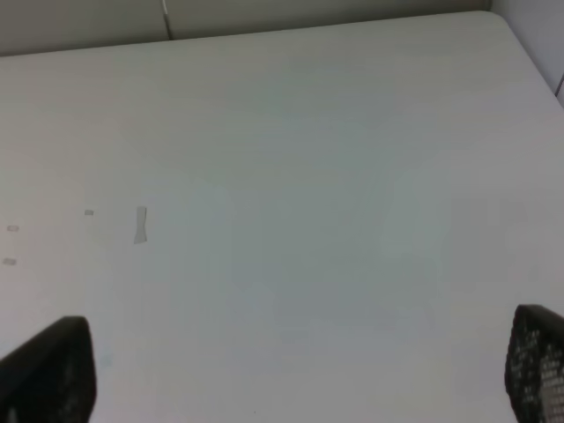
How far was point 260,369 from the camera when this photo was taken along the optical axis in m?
0.402

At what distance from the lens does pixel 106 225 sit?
495 millimetres

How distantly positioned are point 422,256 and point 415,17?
0.395 m

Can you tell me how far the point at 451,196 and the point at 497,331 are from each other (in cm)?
14.2

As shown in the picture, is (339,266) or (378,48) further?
(378,48)

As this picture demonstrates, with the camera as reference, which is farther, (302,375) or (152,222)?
(152,222)

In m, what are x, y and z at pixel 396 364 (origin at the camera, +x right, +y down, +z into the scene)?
(0.084, 0.114, 0.404)

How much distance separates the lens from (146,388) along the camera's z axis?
15.55 inches

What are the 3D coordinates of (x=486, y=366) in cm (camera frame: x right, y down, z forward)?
(15.0, 11.4, 40.2)

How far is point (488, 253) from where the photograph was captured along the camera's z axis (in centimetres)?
46.8

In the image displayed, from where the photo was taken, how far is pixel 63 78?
0.644 meters

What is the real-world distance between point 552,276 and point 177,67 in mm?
468

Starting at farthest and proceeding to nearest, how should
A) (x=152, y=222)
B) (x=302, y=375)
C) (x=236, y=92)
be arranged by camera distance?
(x=236, y=92) → (x=152, y=222) → (x=302, y=375)

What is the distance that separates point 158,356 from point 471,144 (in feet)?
1.212

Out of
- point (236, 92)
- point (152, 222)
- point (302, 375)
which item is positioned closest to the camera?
point (302, 375)

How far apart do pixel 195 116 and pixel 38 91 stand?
19.2 cm

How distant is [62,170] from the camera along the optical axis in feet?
1.779

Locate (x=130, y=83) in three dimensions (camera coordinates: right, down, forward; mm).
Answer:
(-180, -152, 636)

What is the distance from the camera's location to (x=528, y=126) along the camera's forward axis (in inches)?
22.63

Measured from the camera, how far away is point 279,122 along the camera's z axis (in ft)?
1.920

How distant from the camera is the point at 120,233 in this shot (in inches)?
19.25

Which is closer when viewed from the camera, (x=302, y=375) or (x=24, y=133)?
(x=302, y=375)

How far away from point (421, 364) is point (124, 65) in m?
0.489
